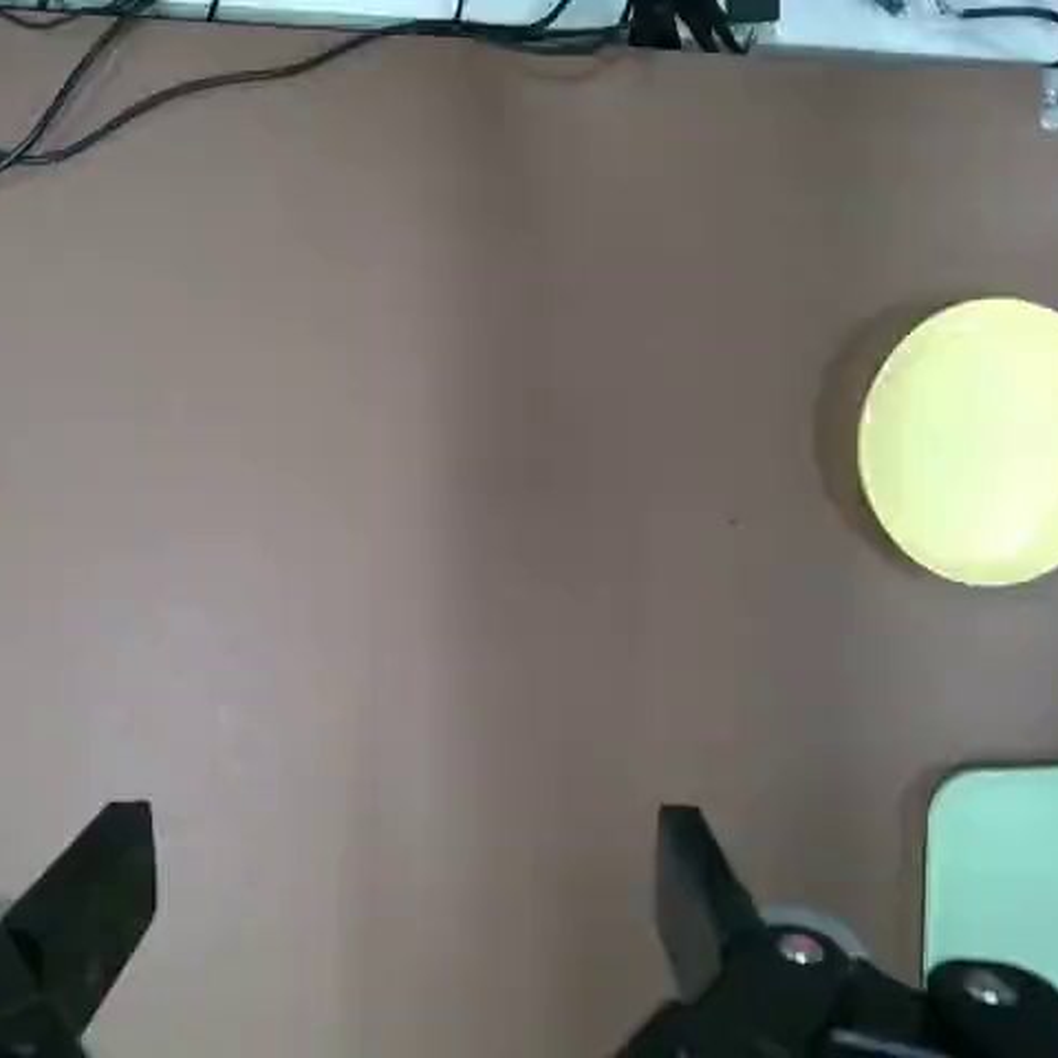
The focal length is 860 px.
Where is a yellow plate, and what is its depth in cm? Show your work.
Pixel: (992, 430)
Edge pixels: (994, 298), (994, 585)
Size in the image = 585 - 298 = 287 px
Real size ≈ 18.7 cm
Distance from the camera = focal length * real size / size in the image = 860 * 18.7 / 287 = 56.0 cm
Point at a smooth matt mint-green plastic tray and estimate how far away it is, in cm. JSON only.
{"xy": [1041, 854], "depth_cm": 58.8}
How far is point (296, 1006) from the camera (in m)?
0.556
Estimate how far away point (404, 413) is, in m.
0.541
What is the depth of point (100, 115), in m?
0.518
